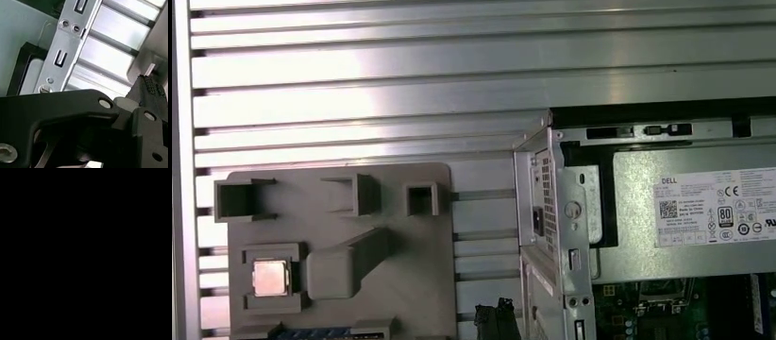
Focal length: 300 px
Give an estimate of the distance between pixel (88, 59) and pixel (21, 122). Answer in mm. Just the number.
295
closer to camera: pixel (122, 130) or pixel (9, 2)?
pixel (122, 130)
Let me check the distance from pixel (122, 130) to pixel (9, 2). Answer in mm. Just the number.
126
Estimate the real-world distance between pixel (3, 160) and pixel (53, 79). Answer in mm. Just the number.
132
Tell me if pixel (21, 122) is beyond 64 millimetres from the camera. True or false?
true
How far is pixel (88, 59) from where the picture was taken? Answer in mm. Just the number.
380
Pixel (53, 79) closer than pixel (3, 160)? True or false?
false
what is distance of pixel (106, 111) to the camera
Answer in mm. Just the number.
112
